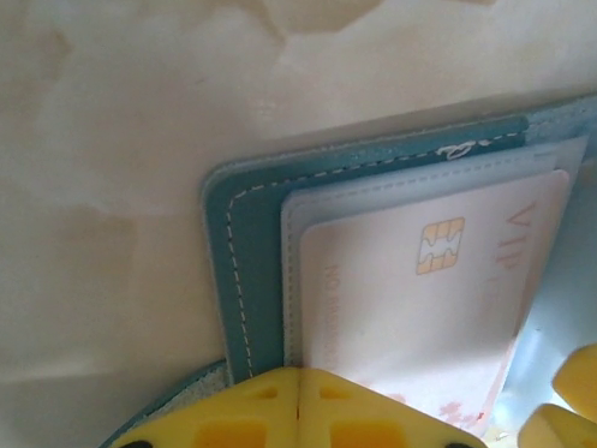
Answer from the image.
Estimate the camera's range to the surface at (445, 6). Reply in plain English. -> I'd say 7.0cm.
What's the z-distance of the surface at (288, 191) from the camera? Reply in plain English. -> 7.3cm, roughly.
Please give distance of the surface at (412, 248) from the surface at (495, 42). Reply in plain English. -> Close to 3.7cm.
